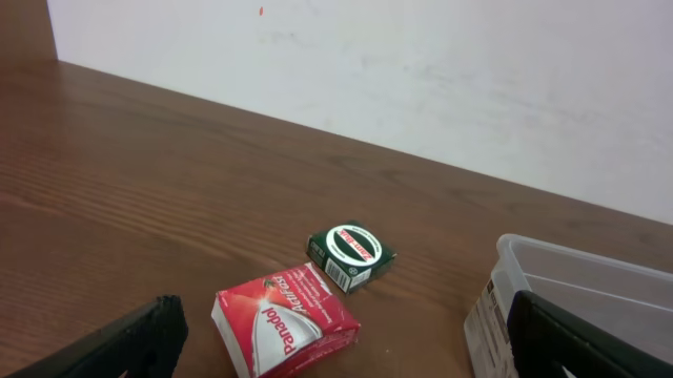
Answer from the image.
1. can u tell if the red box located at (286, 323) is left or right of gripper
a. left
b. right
a
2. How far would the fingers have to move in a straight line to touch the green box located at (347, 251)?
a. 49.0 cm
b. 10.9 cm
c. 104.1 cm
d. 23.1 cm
d
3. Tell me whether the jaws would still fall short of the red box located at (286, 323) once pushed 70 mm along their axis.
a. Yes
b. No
a
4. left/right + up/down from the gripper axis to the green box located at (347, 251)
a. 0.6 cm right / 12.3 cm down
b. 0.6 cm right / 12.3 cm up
a
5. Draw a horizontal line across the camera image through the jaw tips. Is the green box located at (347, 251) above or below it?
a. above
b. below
a
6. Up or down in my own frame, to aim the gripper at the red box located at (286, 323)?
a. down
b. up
a
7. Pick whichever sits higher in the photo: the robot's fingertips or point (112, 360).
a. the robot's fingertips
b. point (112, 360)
a
